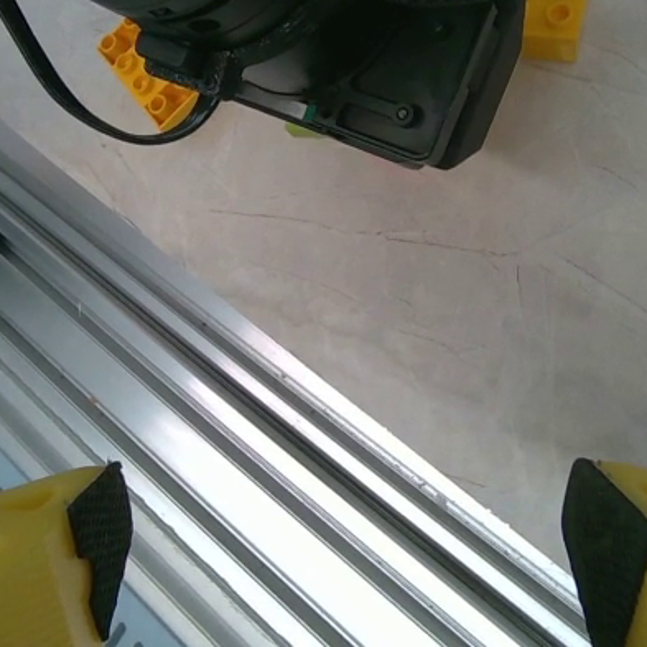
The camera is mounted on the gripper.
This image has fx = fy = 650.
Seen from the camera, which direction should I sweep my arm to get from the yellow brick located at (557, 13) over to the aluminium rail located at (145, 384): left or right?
Left.
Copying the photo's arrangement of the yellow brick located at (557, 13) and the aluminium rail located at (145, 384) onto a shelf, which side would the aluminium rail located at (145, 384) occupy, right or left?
Left.
